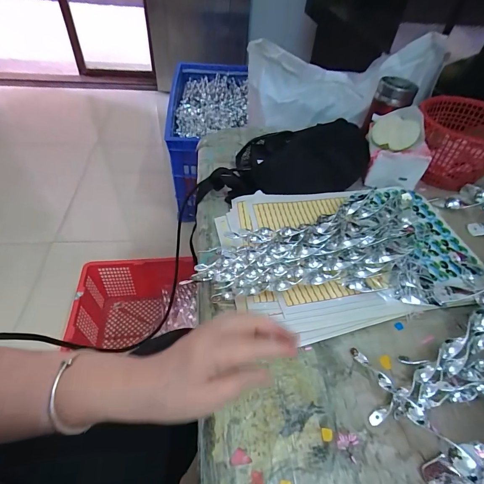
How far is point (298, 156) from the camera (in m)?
0.540
